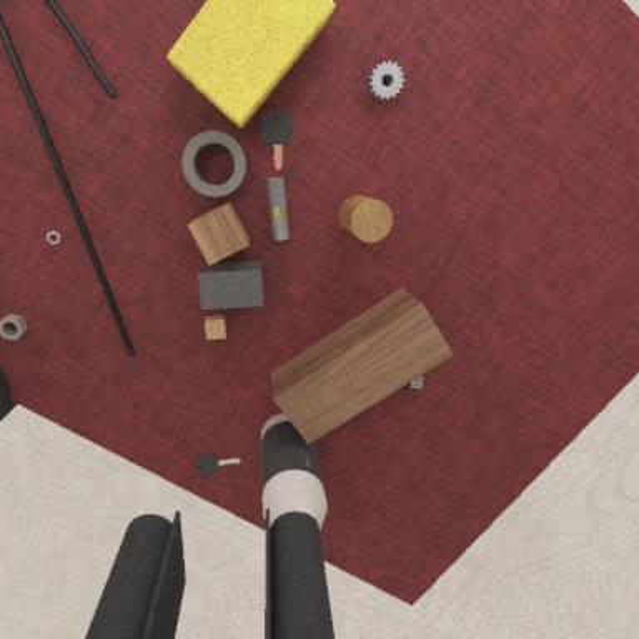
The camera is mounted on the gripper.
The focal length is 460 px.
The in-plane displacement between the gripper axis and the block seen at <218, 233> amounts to 2.7 cm to the left and 3.2 cm up.
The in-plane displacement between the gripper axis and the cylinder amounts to 8.5 cm to the right and 4.5 cm up.
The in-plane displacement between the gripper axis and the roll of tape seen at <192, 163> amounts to 4.7 cm to the left and 8.4 cm up.
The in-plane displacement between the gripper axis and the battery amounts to 2.0 cm to the right and 4.9 cm up.
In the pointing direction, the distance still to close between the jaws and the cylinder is 26.6 cm.
